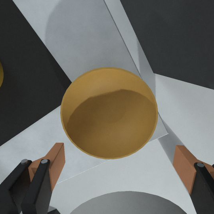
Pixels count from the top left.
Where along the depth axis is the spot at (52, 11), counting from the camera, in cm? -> 27.7cm.
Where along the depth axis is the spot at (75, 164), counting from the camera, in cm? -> 36.5cm.
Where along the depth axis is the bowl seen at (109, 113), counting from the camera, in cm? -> 32.0cm.
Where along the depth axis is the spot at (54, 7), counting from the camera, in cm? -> 27.5cm.
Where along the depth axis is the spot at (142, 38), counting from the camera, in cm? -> 91.3cm.
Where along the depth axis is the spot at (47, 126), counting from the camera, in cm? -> 34.0cm.
